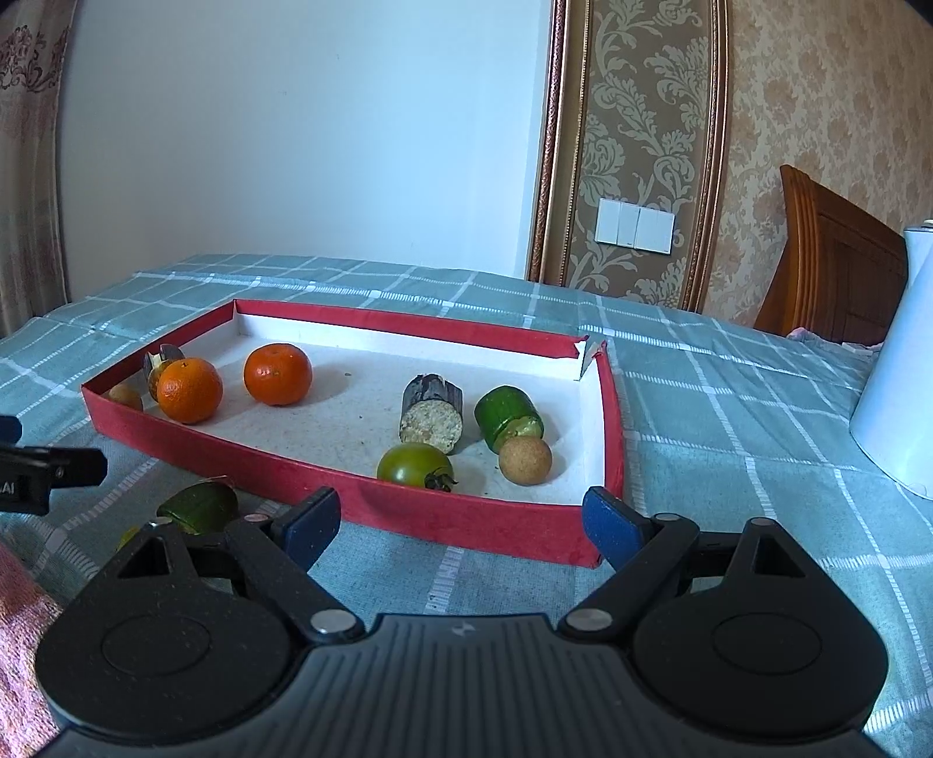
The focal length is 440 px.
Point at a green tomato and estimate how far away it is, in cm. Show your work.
Position in the image: (416, 465)
Edges: (380, 459), (452, 470)
Size in the image = sqrt((452 - 380)**2 + (470 - 459)**2) = 73 px
Actual size ~ 3.2 cm
Depth = focal length * actual size / size in the image = 440 * 3.2 / 73 = 19.3 cm
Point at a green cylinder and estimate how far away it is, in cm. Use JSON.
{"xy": [506, 417], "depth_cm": 22.6}
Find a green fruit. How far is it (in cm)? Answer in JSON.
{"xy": [202, 508], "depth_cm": 14.9}
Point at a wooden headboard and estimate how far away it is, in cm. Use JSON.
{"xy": [828, 280], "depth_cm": 76.2}
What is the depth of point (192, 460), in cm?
19.1
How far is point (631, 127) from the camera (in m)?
0.689
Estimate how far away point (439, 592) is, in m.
0.159
